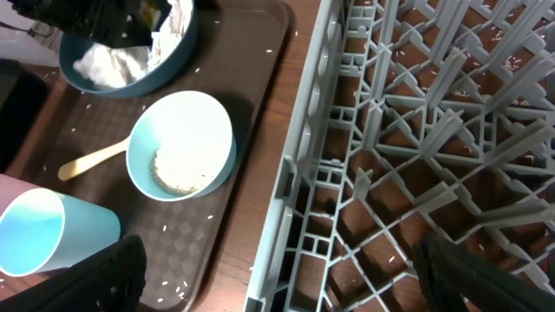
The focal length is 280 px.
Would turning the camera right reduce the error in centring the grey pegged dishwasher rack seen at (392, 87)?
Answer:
Yes.
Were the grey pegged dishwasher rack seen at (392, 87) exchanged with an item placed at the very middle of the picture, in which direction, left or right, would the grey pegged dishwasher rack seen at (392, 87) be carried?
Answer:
Left.
